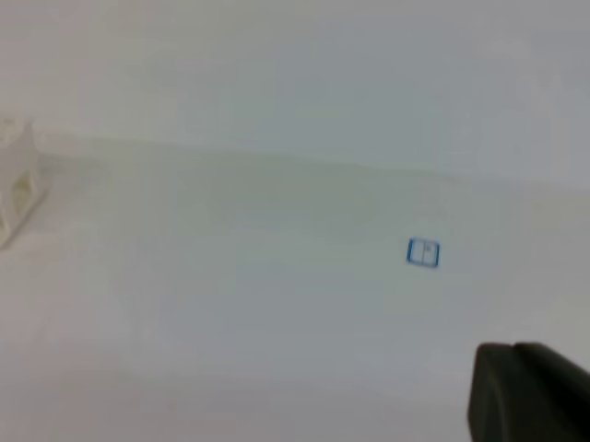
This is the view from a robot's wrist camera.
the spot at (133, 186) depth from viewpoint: 534mm
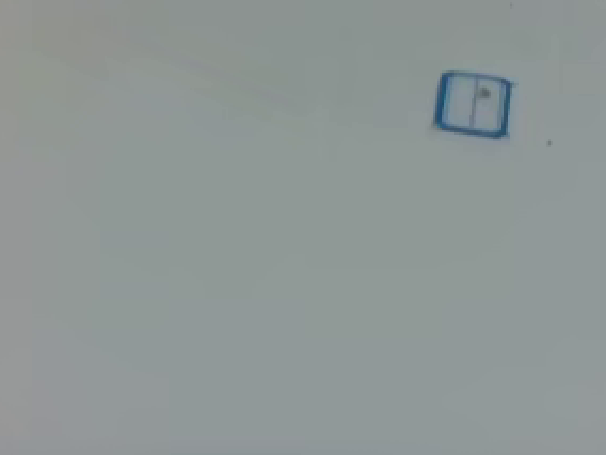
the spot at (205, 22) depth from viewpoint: 507mm
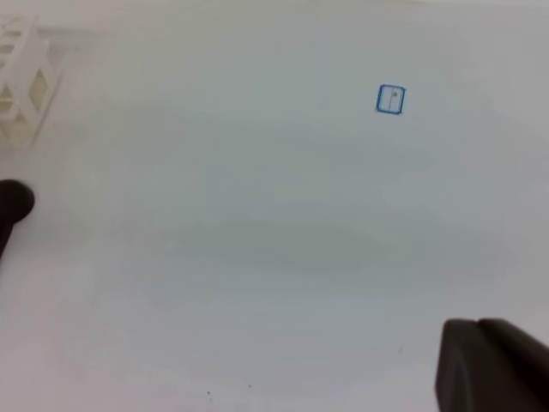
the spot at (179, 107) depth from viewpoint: 526mm
